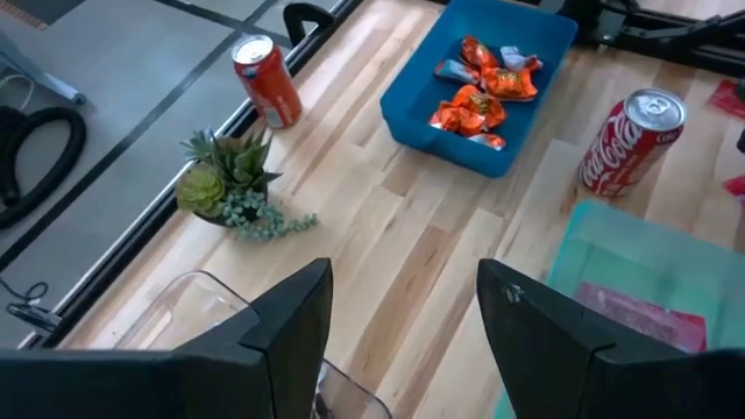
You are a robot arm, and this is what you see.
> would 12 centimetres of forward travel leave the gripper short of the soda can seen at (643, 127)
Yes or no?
yes
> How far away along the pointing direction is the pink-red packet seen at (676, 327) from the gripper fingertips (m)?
0.221 metres or so.
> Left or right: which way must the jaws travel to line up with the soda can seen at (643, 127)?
Right, that's it.
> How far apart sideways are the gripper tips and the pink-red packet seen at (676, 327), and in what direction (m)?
Should be 0.295 metres right.
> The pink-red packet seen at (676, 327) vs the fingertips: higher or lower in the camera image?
The pink-red packet seen at (676, 327) is lower in the camera image.
